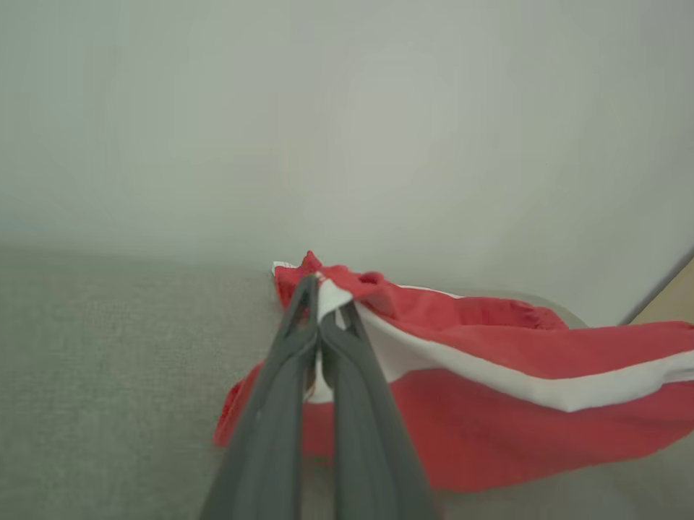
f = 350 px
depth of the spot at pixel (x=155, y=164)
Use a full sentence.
The spot at pixel (x=155, y=164) appears at a camera distance of 15.0 inches.
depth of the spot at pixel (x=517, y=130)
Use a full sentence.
The spot at pixel (x=517, y=130) appears at a camera distance of 22.7 inches.
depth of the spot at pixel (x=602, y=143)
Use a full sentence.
The spot at pixel (x=602, y=143) appears at a camera distance of 26.6 inches.
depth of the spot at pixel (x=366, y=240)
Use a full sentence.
The spot at pixel (x=366, y=240) appears at a camera distance of 22.4 inches.
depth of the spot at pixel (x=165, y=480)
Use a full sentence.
The spot at pixel (x=165, y=480) appears at a camera distance of 5.9 inches.
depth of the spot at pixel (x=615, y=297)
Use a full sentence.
The spot at pixel (x=615, y=297) appears at a camera distance of 41.9 inches.
